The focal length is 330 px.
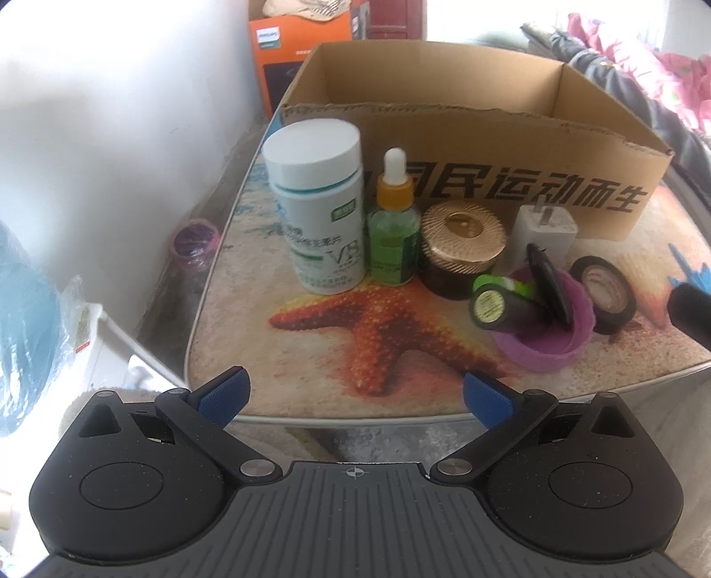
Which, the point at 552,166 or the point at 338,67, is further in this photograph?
the point at 338,67

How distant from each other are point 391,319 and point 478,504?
0.544 ft

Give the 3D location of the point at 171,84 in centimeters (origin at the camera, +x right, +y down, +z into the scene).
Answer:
(-55.5, -62.4, 73.9)

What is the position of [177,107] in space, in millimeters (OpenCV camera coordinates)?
(-550, -570, 801)

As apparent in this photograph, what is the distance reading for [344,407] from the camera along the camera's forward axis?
18.2 cm

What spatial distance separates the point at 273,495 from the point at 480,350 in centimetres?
17.2

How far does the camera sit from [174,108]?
30.94 inches

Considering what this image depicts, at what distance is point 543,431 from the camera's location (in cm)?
7.5

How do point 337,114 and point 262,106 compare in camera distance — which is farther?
point 262,106

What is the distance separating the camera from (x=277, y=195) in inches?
6.50

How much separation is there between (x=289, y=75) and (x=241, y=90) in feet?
0.706

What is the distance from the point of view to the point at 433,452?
57.2 cm

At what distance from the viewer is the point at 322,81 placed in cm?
29.9

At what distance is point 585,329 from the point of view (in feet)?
0.574

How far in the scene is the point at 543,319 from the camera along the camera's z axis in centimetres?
17.6

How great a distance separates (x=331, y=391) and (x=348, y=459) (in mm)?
467

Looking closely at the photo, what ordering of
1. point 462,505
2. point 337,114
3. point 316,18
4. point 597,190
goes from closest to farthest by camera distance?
1. point 462,505
2. point 337,114
3. point 597,190
4. point 316,18

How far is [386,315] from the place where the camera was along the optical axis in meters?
0.215

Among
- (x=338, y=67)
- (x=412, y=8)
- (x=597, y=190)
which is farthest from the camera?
(x=412, y=8)

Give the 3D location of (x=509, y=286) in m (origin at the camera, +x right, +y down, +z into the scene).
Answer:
(0.086, -0.004, 0.175)

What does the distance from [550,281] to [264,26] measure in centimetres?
136.9

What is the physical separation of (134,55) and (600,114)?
98.6cm

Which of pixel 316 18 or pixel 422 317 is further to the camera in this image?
pixel 316 18
